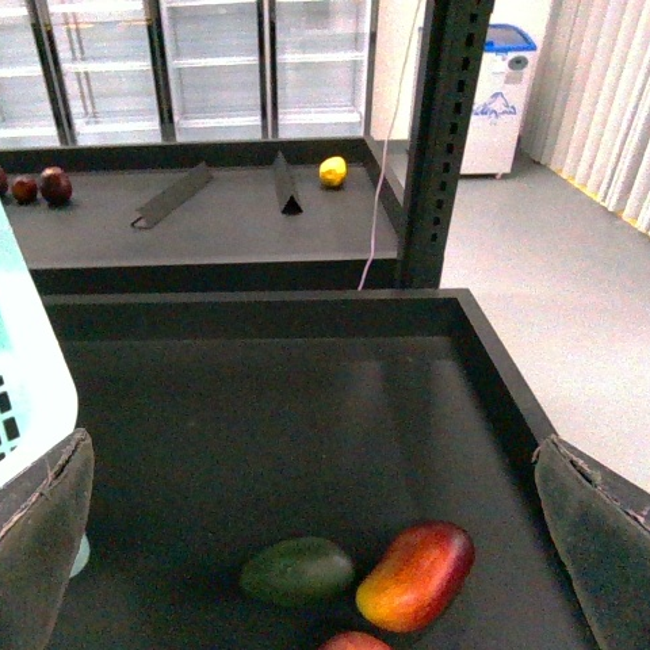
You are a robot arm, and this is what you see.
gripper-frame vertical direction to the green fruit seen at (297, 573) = down
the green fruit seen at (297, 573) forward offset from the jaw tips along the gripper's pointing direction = 21.7 centimeters
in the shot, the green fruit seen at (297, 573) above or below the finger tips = below
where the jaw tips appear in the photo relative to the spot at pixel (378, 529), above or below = above
